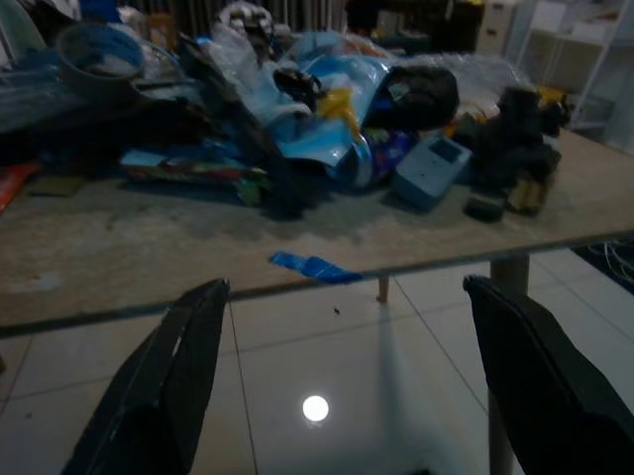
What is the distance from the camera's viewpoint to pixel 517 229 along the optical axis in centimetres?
36.6

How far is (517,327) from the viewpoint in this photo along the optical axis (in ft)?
0.272

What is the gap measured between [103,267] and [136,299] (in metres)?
0.054

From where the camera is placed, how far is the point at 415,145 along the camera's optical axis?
1.305 feet

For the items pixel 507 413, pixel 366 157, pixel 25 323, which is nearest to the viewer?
pixel 507 413

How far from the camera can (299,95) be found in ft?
1.337

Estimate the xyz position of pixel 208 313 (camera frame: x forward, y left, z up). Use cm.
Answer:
(9.4, 2.5, -1.9)

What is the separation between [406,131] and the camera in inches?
16.38

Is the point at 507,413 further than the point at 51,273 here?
No

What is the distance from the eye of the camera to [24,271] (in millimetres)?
319

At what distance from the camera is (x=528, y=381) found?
0.078 metres

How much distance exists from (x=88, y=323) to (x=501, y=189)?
1.222 feet

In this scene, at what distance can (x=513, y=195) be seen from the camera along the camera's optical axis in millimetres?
383

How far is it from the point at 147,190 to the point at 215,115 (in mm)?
107

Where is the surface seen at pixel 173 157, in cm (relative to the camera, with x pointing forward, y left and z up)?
(42.0, 14.6, 7.6)

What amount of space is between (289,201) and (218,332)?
288 mm

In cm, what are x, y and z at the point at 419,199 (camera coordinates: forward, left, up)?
(37.8, -9.7, 3.0)

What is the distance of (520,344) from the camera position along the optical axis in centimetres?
8.1

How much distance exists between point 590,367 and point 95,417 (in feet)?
0.284

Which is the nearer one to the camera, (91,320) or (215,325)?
(215,325)

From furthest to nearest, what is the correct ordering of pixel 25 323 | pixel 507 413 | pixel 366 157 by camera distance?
pixel 366 157, pixel 25 323, pixel 507 413

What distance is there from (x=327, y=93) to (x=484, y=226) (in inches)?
7.95

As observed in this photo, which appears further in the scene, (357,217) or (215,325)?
(357,217)
